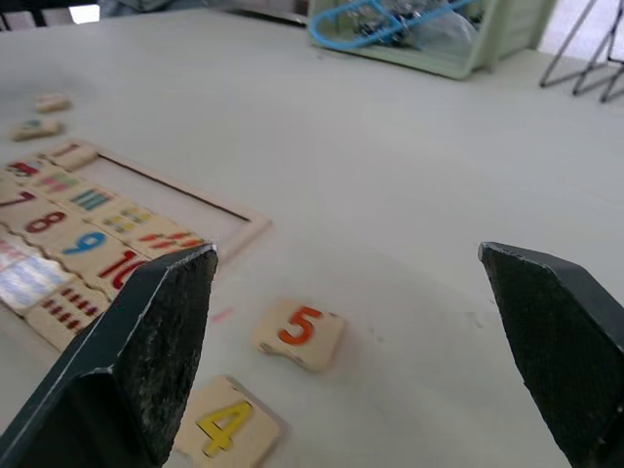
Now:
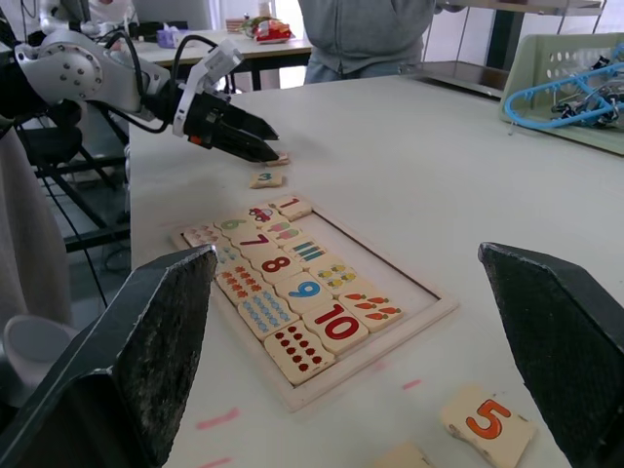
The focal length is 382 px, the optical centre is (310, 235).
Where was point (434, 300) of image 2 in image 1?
[243, 223]
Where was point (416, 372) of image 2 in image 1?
[225, 301]
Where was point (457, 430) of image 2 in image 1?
[269, 346]
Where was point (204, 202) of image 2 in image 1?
out of view
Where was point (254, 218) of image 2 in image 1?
[15, 175]
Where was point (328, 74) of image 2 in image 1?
[125, 11]
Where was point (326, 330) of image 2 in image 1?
[113, 282]
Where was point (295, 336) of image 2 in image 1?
[71, 299]
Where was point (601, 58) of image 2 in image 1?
out of view
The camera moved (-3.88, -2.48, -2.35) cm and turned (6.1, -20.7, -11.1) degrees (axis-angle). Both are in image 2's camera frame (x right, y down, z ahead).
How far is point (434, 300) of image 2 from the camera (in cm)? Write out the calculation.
Same point in image 1: (243, 223)
Lens distortion: small
Corrected for the turn = (243, 223) rotated by (-6.1, 20.7, 11.1) degrees = (381, 265)
Disparity in x = 381 - 434 = -53 px
Pixels from centre = 381 - 310 = 71 px
Depth = (focal length * move right - pixels from centre * move ahead) / disparity = (382 * (-3.88) - 71 * (-2.35)) / (-53) = (-1482.16 - (-166.85)) / (-53) = -1315.31 / (-53) = 24.8 cm
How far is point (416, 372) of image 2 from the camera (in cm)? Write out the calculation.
Same point in image 1: (225, 301)
Lens distortion: small
Corrected for the turn = (225, 301) rotated by (-6.1, 20.7, 11.1) degrees = (348, 338)
Disparity in x = 348 - 416 = -68 px
Pixels from centre = 348 - 310 = 38 px
Depth = (focal length * move right - pixels from centre * move ahead) / disparity = (382 * (-3.88) - 38 * (-2.35)) / (-68) = (-1482.16 - (-89.3)) / (-68) = -1392.86 / (-68) = 20.5 cm
